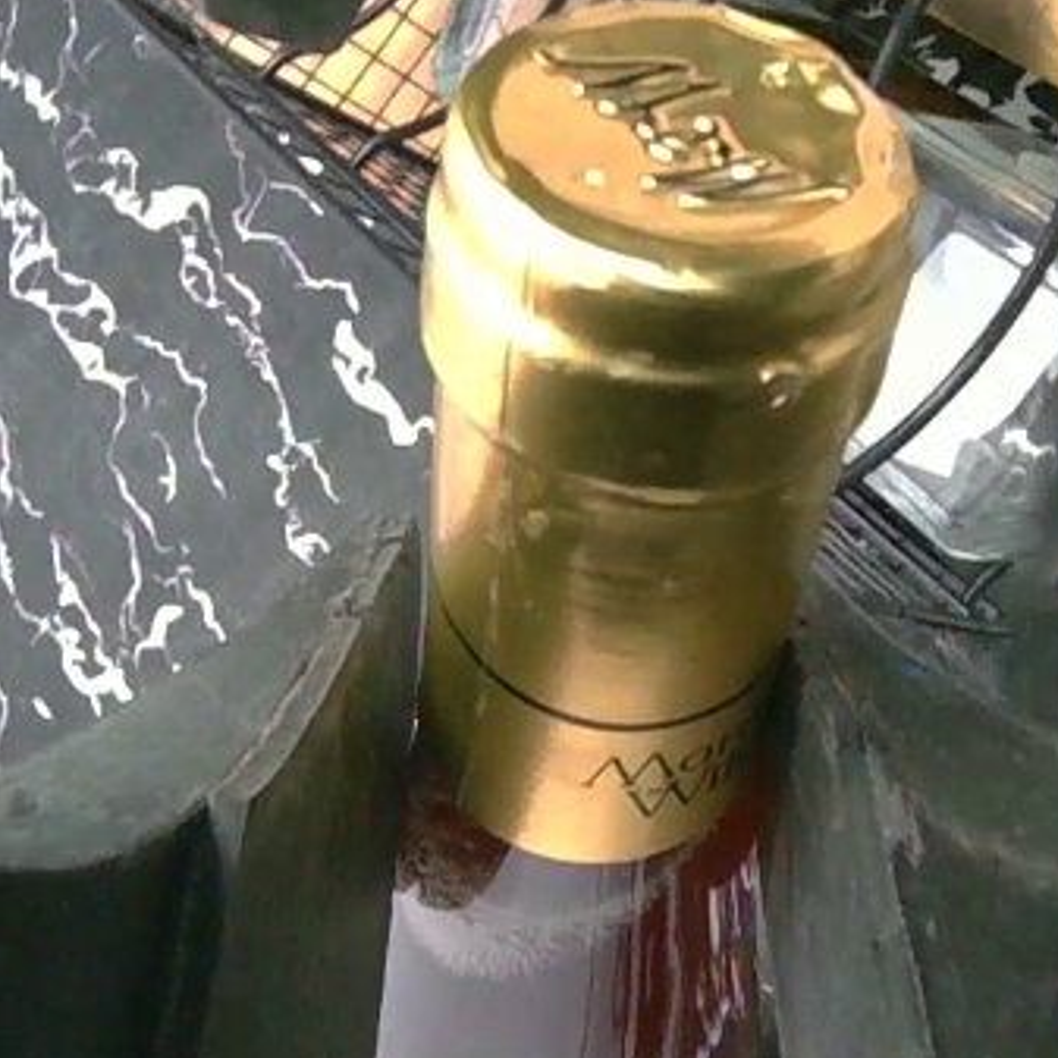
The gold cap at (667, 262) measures 1.0 inches across.
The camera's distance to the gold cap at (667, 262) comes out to 2.7 inches.
